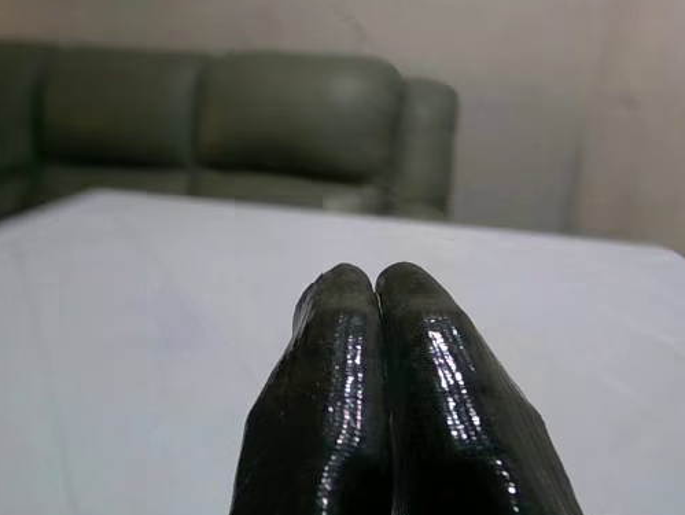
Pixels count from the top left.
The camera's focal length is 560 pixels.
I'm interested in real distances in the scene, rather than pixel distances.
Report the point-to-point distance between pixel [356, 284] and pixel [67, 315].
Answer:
Somewhere around 36 centimetres.
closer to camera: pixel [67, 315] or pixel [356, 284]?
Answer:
The nearer one is pixel [356, 284].
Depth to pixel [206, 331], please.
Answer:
Roughly 38 centimetres.
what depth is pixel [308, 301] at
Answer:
I'd estimate 8 centimetres.
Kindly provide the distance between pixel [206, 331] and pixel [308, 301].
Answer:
My estimate is 31 centimetres.
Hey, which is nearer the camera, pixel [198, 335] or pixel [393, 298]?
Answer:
Pixel [393, 298], it seems.
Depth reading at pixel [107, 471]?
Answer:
Roughly 24 centimetres from the viewpoint.
